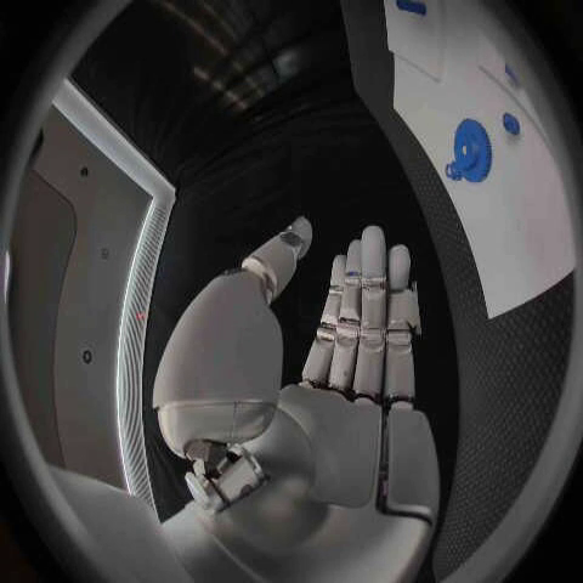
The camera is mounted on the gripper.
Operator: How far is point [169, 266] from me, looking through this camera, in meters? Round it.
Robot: 1.22 meters
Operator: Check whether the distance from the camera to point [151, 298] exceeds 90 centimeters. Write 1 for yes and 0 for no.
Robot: 1
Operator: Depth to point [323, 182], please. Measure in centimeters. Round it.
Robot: 80 centimeters
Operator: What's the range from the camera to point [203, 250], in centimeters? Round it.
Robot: 105 centimeters
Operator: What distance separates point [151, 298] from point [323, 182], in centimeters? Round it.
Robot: 173 centimeters
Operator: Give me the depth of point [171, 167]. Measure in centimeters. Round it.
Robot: 127 centimeters
